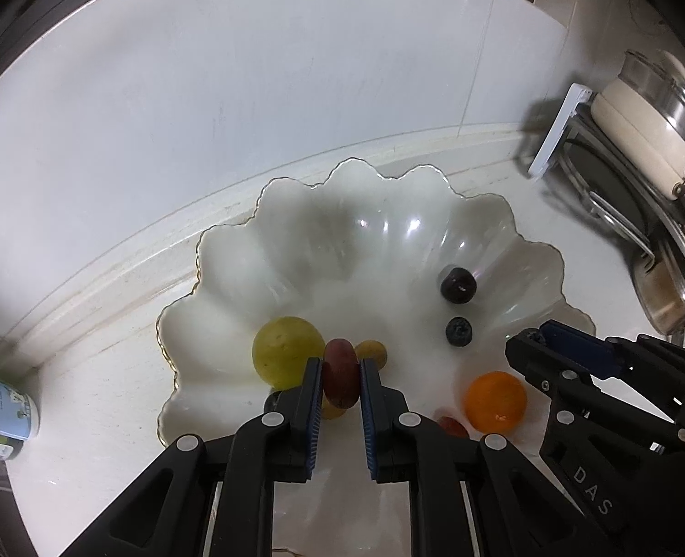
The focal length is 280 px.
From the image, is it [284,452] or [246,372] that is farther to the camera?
[246,372]

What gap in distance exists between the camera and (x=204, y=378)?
0.148 metres

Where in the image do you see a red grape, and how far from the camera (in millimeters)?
(340,380), 110 millimeters

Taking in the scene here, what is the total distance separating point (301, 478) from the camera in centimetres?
6.2

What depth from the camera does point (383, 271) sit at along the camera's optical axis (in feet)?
0.743

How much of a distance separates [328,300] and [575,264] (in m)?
0.297

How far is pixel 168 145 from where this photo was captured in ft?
0.487

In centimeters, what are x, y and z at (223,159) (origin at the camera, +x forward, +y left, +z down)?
(18.4, 8.8, -8.9)

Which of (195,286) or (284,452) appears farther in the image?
(195,286)

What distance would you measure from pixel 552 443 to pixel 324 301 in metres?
0.178

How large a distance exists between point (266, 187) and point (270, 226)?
29 millimetres

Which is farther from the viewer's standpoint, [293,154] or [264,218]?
[293,154]

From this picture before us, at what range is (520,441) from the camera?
5.67 inches

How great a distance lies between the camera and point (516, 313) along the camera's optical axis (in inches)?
7.45

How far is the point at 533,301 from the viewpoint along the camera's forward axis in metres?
0.180

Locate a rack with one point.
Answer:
(557, 130)

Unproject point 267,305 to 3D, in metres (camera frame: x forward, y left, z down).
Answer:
(0.200, 0.055, 0.020)

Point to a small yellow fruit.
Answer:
(372, 351)

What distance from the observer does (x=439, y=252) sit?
0.222 meters

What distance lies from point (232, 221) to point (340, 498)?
22.7 centimetres
